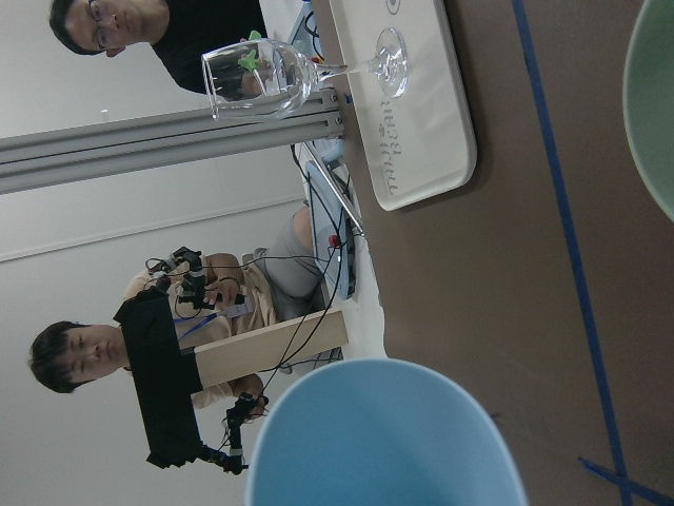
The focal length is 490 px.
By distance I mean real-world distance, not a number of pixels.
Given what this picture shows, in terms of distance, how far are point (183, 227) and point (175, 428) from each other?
4.749ft

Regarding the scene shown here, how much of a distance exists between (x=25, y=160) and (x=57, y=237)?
77.43 inches

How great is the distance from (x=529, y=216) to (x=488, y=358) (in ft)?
0.565

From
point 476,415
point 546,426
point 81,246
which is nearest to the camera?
point 476,415

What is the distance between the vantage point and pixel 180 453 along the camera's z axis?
3.949ft

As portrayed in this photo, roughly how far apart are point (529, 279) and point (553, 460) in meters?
0.165

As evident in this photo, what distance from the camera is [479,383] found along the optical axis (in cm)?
52.0

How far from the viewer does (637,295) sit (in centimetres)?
30.8

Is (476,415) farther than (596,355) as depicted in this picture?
No

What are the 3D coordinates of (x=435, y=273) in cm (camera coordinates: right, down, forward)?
(11.0, 2.0, 55.2)

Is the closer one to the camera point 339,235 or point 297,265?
point 339,235

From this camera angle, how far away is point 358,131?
2.137 ft

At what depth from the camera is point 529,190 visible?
378 millimetres

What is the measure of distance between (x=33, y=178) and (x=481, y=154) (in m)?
0.516

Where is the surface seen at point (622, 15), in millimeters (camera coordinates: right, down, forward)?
(160, -135, 272)

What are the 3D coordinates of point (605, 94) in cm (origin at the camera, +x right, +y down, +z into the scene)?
(16.2, -9.8, 29.5)

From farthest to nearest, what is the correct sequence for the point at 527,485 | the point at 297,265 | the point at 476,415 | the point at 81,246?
the point at 81,246 > the point at 297,265 > the point at 527,485 > the point at 476,415

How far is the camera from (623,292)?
0.318 meters

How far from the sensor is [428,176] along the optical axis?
513mm

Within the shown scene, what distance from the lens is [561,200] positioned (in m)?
0.349

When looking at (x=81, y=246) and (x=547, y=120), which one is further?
(x=81, y=246)

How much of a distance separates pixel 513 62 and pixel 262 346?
1.041 meters

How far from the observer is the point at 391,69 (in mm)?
520
